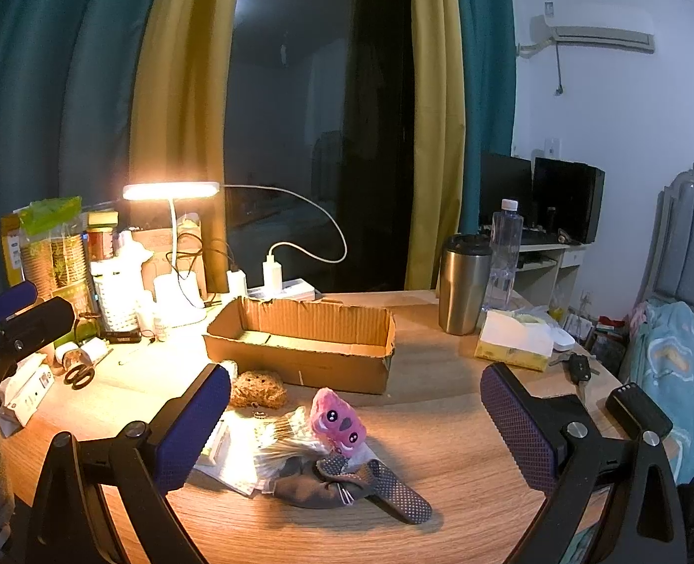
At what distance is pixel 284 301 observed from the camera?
48.9 centimetres

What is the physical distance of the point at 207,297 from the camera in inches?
24.94

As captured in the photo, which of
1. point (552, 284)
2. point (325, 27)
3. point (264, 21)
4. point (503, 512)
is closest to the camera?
point (503, 512)

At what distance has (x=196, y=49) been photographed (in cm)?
51.7

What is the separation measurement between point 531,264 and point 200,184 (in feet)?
4.571

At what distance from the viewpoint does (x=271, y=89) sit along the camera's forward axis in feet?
2.927

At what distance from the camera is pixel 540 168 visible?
1510 mm

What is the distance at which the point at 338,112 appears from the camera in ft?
3.426

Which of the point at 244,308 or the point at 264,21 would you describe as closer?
the point at 244,308

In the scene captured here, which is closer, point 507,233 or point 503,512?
point 503,512

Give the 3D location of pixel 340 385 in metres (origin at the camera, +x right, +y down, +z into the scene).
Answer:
(-0.009, 0.135, 0.382)

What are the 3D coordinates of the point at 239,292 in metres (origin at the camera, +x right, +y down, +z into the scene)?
(-0.203, 0.020, 0.552)

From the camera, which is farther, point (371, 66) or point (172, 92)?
point (371, 66)

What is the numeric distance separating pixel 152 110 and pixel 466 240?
717mm

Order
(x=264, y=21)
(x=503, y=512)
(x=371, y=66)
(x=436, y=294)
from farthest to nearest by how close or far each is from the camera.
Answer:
1. (x=371, y=66)
2. (x=264, y=21)
3. (x=436, y=294)
4. (x=503, y=512)

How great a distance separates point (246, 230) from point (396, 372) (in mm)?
711

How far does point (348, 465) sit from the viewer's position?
0.272 meters

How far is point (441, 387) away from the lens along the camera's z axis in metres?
0.392

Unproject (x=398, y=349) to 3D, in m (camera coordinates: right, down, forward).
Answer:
(0.083, 0.109, 0.482)

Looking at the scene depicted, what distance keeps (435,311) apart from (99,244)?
659mm

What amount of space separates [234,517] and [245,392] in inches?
6.45

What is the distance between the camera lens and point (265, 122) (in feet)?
2.976

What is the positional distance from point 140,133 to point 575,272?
2.127 meters
